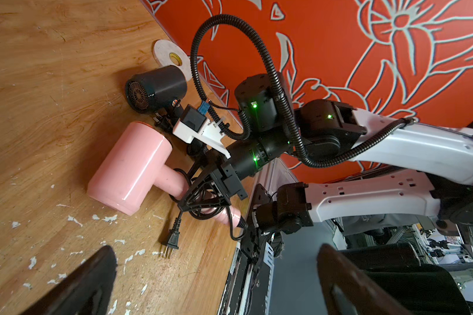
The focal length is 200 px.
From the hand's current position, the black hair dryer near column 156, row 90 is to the left.
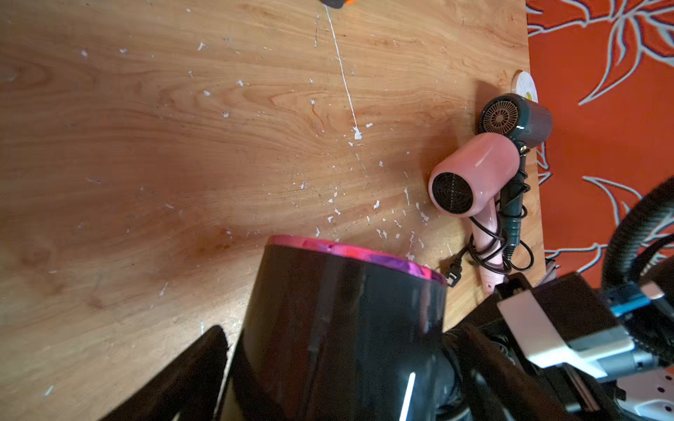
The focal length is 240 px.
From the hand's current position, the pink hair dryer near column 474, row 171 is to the right.
